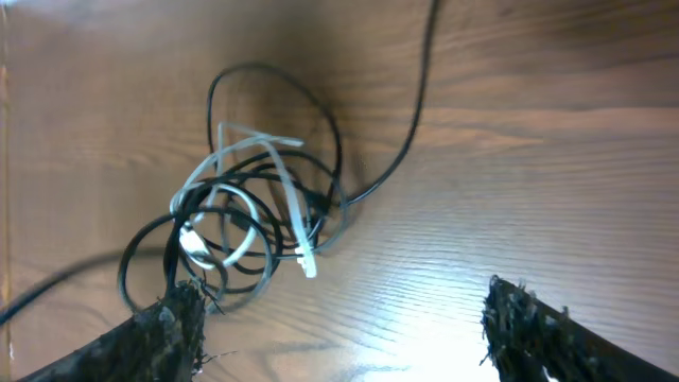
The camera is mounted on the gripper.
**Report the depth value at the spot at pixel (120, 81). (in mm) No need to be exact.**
500 mm

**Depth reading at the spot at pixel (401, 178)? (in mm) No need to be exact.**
290 mm

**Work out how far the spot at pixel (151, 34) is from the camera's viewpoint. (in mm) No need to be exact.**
461 mm

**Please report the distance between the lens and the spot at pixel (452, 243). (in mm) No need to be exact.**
270 mm

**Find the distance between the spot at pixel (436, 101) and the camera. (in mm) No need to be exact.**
274 mm

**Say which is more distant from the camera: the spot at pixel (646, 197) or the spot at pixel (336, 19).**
the spot at pixel (336, 19)

